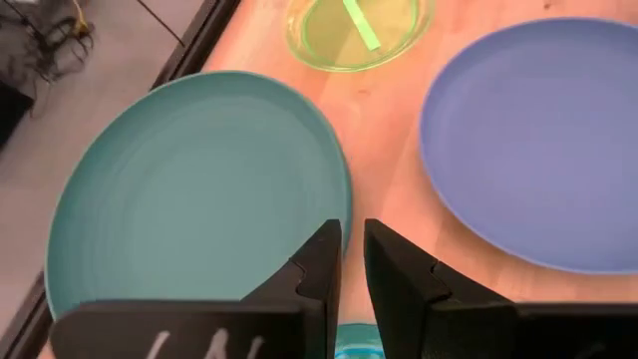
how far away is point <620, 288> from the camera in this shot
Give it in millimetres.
212 millimetres
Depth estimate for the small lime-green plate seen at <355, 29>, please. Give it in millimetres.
346 millimetres
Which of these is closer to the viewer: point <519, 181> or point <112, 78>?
point <519, 181>
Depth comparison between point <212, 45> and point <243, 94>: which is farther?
point <212, 45>
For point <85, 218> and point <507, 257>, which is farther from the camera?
point <85, 218>
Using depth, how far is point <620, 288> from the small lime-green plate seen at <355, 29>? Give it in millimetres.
315 millimetres
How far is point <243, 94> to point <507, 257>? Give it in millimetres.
261 millimetres
